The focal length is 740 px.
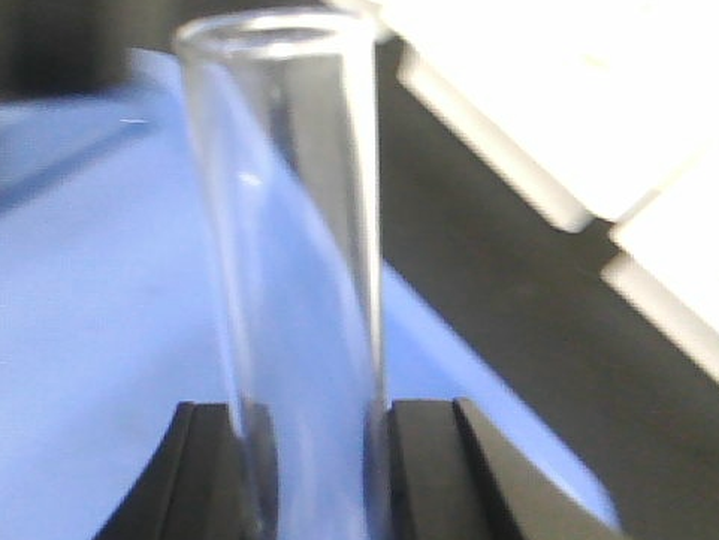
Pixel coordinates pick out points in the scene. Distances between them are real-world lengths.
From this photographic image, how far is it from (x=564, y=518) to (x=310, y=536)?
3.9cm

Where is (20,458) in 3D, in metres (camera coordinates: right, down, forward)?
(-0.130, 0.072, 0.282)

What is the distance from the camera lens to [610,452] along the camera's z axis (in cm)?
34.2

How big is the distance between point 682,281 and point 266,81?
0.922 ft

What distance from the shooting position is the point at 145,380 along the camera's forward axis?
1.020ft

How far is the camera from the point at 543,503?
8.0 cm

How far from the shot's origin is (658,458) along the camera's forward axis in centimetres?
34.8

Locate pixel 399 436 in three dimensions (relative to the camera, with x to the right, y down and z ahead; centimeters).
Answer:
(0.5, 2.2, 9.7)

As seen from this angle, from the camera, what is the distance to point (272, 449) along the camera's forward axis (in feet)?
0.323

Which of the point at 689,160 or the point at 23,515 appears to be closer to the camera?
the point at 23,515

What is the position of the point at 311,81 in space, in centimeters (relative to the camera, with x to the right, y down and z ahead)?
(-0.6, -2.3, 9.1)

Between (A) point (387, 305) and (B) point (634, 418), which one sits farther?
(B) point (634, 418)

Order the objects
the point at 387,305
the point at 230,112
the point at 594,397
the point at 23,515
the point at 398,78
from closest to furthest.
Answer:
the point at 230,112 → the point at 23,515 → the point at 387,305 → the point at 594,397 → the point at 398,78

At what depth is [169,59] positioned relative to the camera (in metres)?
0.366

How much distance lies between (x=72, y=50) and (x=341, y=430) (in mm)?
94

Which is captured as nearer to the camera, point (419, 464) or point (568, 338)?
point (419, 464)

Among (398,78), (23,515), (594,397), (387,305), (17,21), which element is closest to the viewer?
(17,21)

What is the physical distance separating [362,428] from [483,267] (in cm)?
27.7

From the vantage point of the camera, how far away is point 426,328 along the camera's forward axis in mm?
316

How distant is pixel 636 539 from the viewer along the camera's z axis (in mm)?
329

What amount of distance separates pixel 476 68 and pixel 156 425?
0.722ft

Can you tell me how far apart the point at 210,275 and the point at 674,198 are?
20.5 centimetres

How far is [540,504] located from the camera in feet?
0.259
